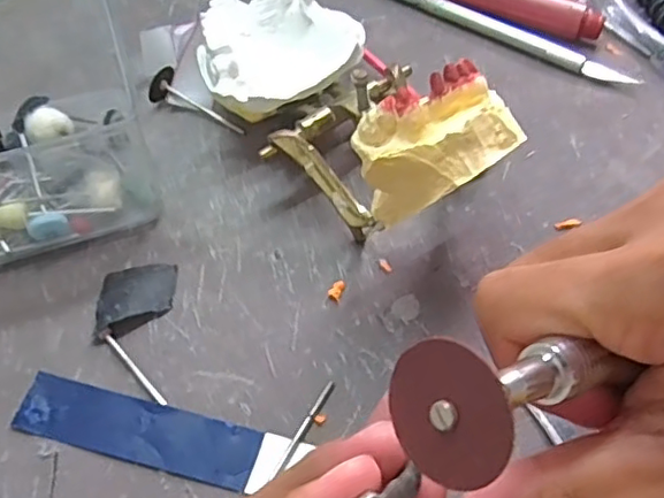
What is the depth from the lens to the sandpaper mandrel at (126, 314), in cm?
24.7
